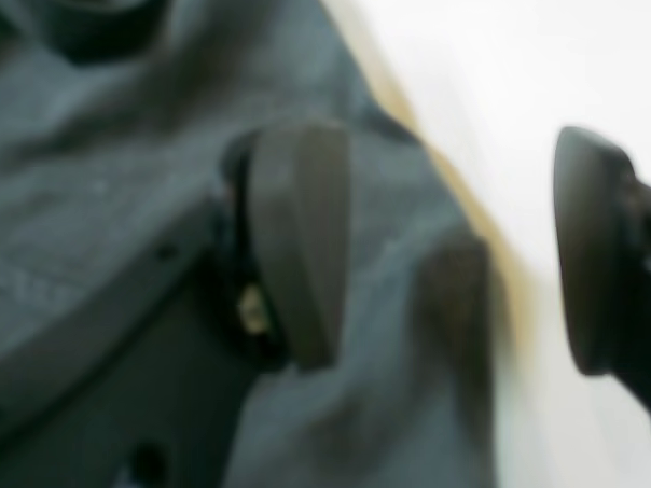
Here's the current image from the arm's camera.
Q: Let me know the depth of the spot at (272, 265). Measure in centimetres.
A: 8.7 cm
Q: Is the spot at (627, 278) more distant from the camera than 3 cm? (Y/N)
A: Y
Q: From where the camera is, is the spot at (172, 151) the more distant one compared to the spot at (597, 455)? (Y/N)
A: Y
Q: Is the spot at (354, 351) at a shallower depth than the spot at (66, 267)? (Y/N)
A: Y
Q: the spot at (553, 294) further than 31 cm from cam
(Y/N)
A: N
